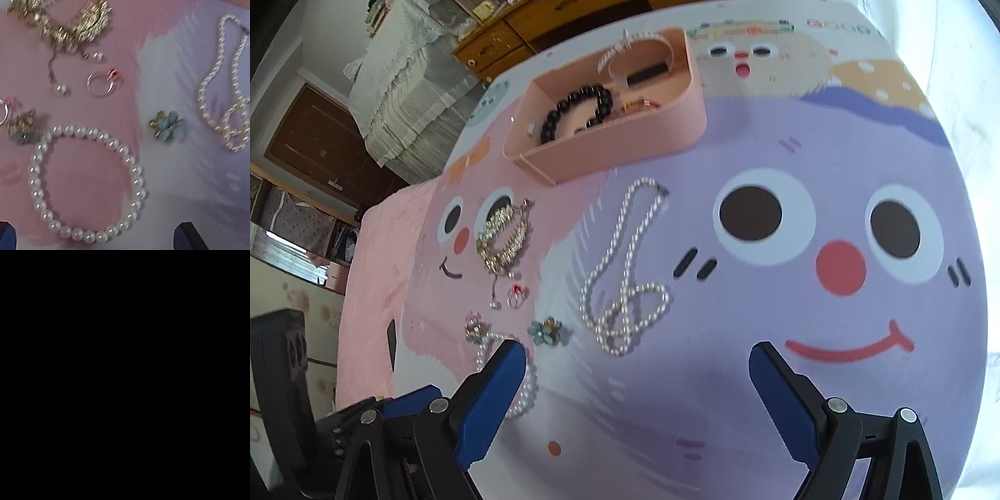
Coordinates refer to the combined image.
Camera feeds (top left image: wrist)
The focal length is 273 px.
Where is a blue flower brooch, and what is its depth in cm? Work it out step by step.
Pixel: (169, 126)
Opposite edges: (148, 126), (185, 128)
Span in pixels = sqrt((185 - 148)**2 + (128 - 126)**2) = 37 px
Physical span ~ 2.5 cm
Distance from the camera = focal length * physical span / span in pixels = 273 * 2.5 / 37 = 18.4 cm
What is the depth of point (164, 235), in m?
0.169
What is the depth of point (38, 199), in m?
0.163
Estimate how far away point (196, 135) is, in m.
0.183
